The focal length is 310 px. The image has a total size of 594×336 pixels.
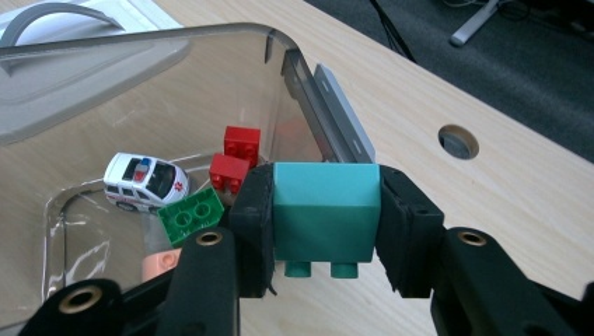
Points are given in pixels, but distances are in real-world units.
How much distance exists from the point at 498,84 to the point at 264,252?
167.4 centimetres

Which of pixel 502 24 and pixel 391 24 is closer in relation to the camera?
pixel 391 24

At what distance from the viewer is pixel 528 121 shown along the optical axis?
131.2cm

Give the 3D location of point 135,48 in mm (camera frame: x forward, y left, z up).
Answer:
(199, 106, 79)

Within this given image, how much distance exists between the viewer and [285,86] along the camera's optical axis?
219mm

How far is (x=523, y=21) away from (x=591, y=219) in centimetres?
188.4

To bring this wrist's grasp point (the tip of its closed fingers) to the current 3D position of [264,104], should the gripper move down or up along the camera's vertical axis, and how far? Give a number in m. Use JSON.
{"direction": "up", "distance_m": 0.060}

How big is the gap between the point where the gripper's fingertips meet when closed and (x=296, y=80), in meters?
0.111

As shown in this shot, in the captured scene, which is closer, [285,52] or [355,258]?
[355,258]

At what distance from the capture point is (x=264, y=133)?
0.947 ft

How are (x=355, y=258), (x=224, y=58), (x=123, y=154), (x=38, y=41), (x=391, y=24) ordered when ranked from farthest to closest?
(x=391, y=24)
(x=38, y=41)
(x=123, y=154)
(x=224, y=58)
(x=355, y=258)

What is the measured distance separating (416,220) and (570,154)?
1.410ft

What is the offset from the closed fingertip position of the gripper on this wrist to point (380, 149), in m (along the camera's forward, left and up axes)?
(0.223, -0.083, 0.027)

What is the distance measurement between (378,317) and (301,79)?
0.199 meters

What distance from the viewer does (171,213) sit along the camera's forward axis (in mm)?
246

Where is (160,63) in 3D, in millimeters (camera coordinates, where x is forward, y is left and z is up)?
(217, 98, 75)

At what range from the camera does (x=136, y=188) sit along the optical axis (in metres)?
0.236

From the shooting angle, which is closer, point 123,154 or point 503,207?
point 123,154

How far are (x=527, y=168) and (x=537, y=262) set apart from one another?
11.2 centimetres

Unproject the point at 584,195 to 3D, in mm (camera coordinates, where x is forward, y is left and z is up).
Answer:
(340, -324, -31)

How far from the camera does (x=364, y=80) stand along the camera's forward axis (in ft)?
1.268

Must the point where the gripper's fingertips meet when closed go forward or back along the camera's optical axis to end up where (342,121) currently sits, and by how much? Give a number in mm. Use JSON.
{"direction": "forward", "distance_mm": 89}

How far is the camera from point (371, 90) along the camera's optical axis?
37.8 centimetres

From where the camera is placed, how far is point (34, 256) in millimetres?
241

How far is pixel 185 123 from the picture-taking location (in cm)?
28.0

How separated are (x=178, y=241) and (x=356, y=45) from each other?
1.112 ft

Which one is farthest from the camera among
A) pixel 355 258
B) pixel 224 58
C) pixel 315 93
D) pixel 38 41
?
pixel 38 41
